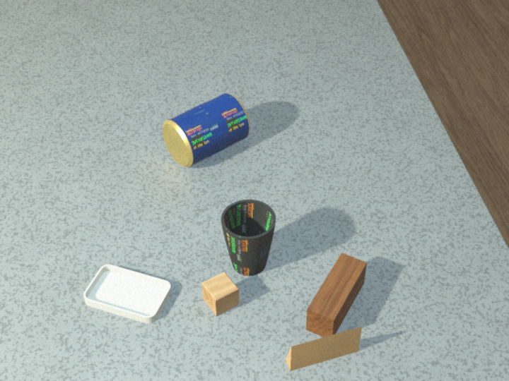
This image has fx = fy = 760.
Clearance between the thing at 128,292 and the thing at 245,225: 8.2 centimetres
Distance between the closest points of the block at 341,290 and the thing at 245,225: 8.0 centimetres
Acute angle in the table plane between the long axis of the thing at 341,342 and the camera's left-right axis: 18°
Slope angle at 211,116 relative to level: 25°
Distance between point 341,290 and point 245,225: 15.2 centimetres
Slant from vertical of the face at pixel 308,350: 0°
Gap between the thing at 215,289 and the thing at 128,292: 4.1 centimetres
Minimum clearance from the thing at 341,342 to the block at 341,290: 0.8 centimetres
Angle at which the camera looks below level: 44°
